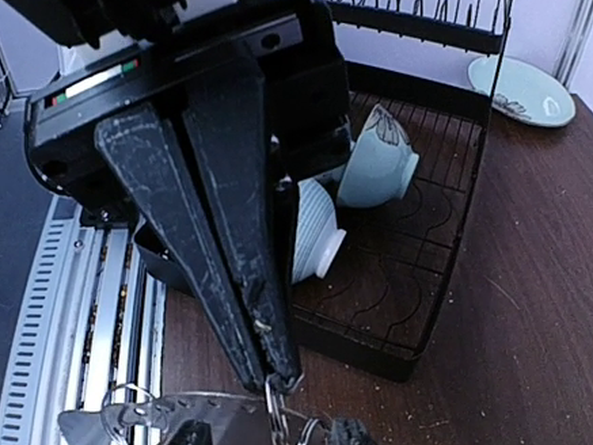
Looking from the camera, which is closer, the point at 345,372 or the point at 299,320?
the point at 299,320

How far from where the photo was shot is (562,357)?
15.94 inches

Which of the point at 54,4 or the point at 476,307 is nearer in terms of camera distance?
the point at 54,4

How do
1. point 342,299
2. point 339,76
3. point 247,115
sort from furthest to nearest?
point 342,299
point 339,76
point 247,115

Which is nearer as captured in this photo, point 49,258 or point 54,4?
point 54,4

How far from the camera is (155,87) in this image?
0.115 metres

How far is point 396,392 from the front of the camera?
38.7 cm

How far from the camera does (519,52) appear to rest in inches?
29.00

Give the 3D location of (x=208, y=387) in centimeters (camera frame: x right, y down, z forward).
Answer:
(-7.6, 14.7, 38.7)

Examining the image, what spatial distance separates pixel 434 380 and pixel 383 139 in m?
0.235

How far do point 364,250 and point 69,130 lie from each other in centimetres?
38.3

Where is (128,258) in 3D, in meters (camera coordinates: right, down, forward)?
(-0.180, 0.040, 0.472)

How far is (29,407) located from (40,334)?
3.10 inches

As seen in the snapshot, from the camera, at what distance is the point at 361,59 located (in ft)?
2.306

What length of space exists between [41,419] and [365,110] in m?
0.542

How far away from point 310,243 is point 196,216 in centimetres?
28.6

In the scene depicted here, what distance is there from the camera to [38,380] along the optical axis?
1.215 feet

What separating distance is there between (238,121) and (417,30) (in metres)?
0.288

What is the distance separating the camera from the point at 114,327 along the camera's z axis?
16.41 inches

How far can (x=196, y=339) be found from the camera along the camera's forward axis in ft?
1.362

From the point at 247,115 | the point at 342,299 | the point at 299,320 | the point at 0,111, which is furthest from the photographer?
the point at 0,111

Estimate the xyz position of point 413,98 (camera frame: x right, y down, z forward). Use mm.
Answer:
(167, -174, 626)

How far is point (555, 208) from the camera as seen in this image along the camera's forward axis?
536 millimetres
